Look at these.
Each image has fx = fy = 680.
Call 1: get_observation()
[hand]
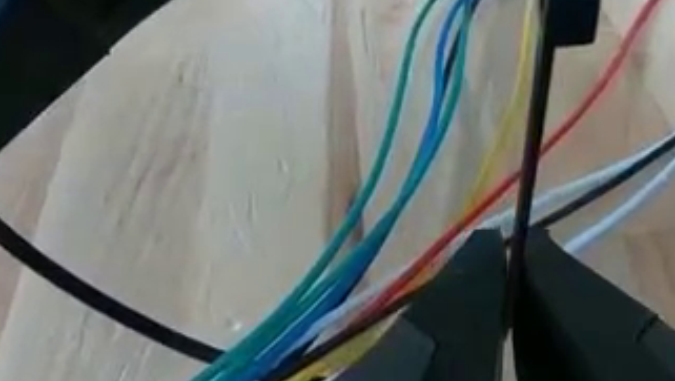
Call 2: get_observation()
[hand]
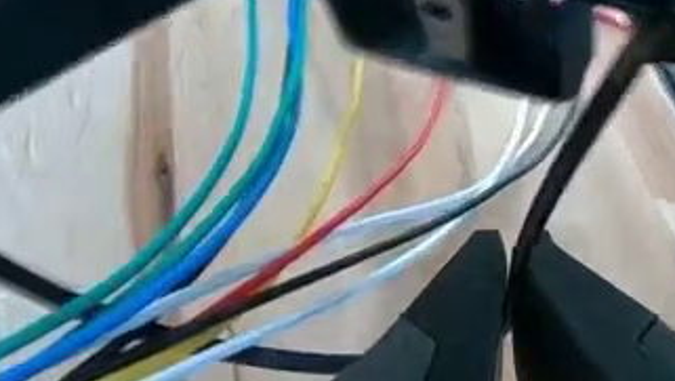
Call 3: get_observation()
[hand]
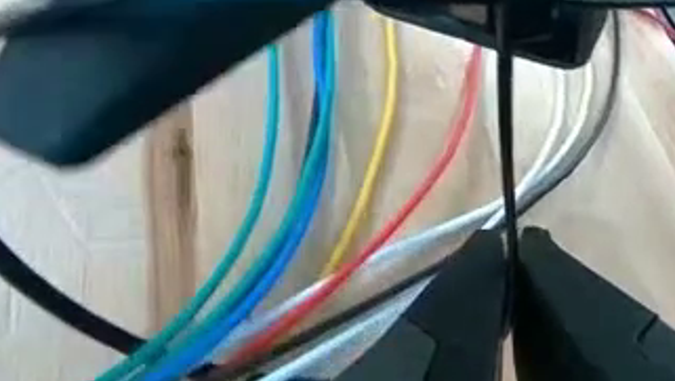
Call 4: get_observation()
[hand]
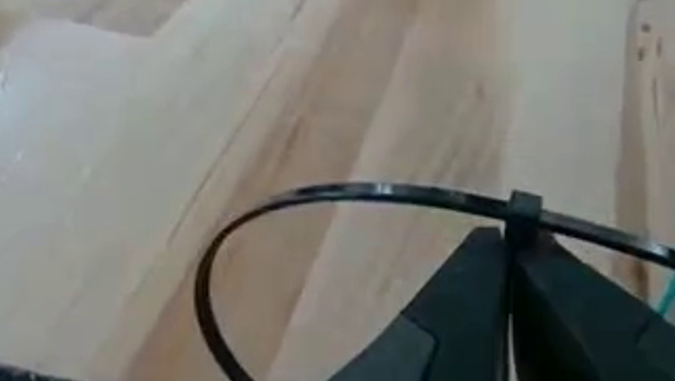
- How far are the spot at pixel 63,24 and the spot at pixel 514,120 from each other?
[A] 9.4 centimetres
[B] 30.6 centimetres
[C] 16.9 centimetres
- [C]
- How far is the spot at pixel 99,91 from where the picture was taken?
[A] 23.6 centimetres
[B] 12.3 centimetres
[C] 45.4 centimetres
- [A]
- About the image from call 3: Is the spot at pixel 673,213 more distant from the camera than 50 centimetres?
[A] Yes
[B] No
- [B]
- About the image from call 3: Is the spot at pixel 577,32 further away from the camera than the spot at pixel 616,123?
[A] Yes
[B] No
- [B]
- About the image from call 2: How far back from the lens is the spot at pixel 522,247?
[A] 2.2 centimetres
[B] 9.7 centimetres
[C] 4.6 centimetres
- [B]
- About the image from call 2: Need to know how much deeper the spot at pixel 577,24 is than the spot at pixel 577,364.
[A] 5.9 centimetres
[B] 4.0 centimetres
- [A]
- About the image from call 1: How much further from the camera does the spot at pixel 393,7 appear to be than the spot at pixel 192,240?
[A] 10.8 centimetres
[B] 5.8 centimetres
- [B]
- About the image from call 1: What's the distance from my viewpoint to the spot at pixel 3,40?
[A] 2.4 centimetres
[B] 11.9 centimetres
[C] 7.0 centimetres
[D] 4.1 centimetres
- [B]
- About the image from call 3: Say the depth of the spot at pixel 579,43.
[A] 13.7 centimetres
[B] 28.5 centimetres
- [A]
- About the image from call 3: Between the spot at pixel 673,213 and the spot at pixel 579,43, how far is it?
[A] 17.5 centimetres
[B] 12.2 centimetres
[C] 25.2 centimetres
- [B]
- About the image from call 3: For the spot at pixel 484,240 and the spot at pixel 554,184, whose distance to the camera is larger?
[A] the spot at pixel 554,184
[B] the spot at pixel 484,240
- [A]
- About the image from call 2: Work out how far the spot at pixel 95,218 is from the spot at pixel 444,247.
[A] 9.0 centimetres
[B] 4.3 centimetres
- [A]
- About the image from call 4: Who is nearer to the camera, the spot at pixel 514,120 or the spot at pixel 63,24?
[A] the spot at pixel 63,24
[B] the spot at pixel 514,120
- [B]
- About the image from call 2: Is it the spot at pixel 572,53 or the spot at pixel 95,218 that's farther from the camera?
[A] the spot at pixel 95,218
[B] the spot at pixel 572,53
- [A]
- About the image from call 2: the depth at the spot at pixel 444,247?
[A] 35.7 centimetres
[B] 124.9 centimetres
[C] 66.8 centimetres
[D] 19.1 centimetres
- [D]
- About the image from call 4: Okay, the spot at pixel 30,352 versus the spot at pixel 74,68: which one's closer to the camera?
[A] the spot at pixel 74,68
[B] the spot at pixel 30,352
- [B]
